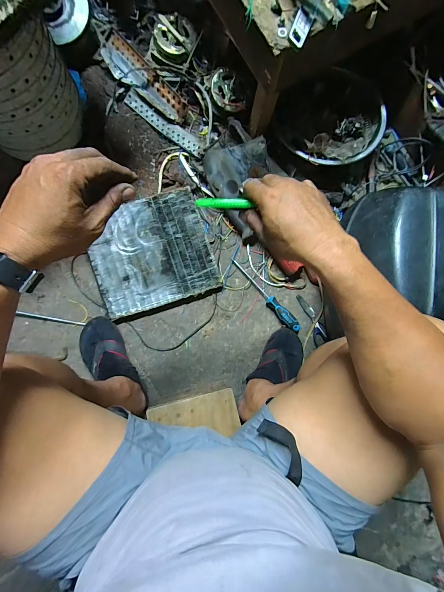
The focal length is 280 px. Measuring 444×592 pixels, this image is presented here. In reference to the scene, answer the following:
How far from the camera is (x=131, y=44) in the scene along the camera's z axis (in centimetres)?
79.1

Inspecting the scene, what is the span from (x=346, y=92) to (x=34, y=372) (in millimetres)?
927

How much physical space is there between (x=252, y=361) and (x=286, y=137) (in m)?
0.60

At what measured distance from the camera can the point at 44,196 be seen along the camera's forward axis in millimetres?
242

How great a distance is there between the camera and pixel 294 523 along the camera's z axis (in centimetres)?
30.9

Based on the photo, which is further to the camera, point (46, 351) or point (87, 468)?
point (46, 351)

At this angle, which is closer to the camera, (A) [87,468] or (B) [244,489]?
(B) [244,489]

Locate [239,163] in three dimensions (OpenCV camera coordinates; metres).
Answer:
(0.045, -0.352, 0.754)

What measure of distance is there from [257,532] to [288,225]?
310 mm

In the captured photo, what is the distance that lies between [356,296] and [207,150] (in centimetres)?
61.5

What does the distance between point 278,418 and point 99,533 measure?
279 millimetres

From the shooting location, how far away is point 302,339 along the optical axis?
78.0 cm

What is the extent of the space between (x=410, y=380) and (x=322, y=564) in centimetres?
17.4

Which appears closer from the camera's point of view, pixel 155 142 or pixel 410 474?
pixel 410 474

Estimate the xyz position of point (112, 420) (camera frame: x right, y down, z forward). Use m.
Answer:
(-0.167, 0.191, 0.436)

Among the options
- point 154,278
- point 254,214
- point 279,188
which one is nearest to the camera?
point 279,188

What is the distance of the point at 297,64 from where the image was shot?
563 millimetres

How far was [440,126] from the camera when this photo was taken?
70.4 centimetres

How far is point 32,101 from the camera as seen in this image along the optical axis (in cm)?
56.7

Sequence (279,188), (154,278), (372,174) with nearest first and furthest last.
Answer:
(279,188) → (154,278) → (372,174)

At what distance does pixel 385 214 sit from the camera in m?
0.54

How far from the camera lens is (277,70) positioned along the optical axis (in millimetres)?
533

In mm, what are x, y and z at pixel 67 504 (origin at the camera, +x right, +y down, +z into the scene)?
(-184, 248, 338)
